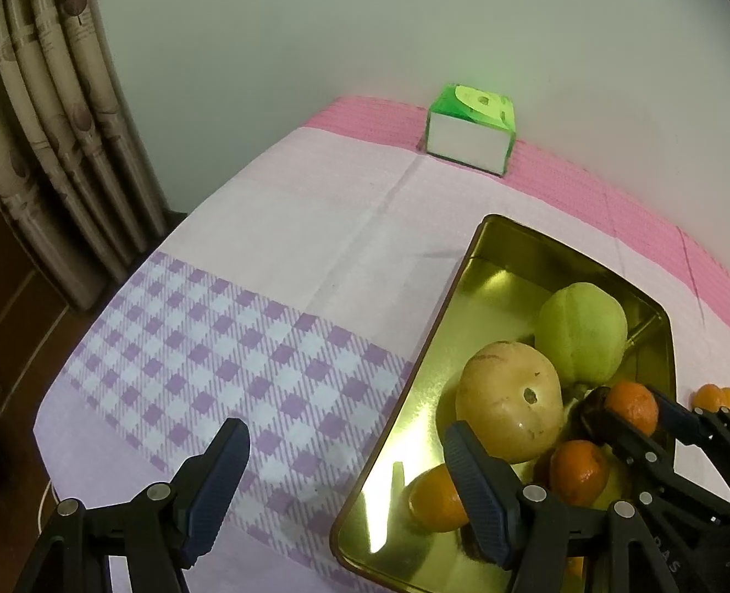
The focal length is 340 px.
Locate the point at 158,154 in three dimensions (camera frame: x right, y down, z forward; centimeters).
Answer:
(-57.1, -42.2, 76.7)

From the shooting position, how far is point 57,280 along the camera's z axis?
2.132ft

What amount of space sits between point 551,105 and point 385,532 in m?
0.504

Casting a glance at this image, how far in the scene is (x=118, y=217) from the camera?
793 millimetres

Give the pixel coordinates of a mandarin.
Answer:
(631, 406)

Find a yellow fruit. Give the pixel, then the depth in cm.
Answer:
(509, 400), 14.3 cm

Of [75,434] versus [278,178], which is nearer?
[75,434]

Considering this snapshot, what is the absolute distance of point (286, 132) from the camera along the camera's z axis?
58.3 centimetres

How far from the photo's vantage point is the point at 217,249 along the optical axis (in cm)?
25.9

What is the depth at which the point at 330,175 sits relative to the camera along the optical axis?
0.326m

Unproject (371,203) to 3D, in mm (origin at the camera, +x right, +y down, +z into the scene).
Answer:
(7, -85, 299)

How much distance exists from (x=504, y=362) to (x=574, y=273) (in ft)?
0.412

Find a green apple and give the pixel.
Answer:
(580, 331)

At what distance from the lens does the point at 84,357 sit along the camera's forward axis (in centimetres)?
19.2

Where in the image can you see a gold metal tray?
(388, 447)

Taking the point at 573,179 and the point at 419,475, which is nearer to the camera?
the point at 419,475

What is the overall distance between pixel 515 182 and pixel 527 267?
156 mm

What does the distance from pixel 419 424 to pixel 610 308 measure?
0.453ft

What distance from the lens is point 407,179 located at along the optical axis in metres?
0.328

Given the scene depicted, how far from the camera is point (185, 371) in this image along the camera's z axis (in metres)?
0.195

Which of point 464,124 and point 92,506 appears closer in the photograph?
point 92,506
